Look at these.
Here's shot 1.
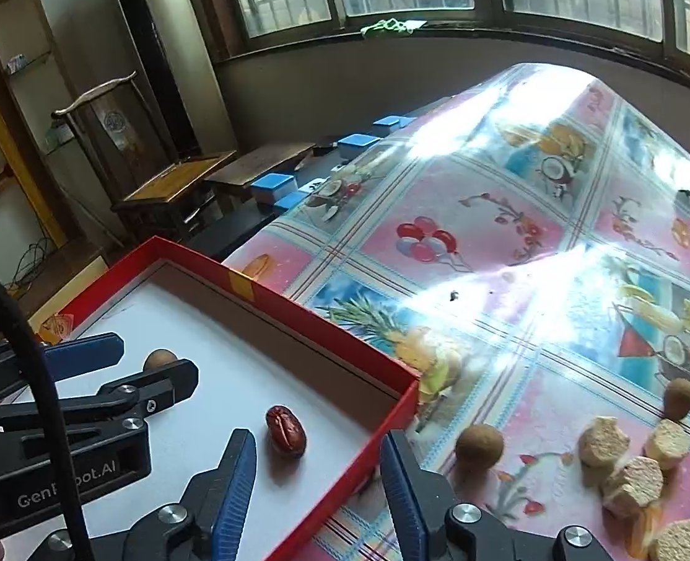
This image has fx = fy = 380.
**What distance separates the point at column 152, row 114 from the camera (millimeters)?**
That's 1475 mm.

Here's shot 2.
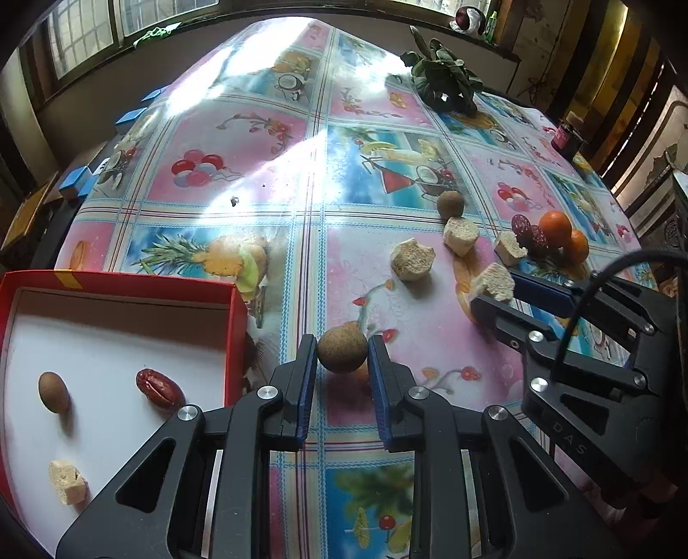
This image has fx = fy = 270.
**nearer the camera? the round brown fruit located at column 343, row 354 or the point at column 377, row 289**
The round brown fruit located at column 343, row 354 sits closer.

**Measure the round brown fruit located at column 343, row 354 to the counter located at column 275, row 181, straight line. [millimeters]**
About 150 mm, straight-line.

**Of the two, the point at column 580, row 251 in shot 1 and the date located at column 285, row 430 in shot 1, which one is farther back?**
It would be the point at column 580, row 251 in shot 1.

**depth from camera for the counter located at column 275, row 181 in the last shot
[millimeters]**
It's roughly 197 mm from the lens.

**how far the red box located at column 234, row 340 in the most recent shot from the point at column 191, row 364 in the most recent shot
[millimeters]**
The distance is about 37 mm.

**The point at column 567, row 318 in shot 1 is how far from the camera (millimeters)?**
219 mm, roughly.

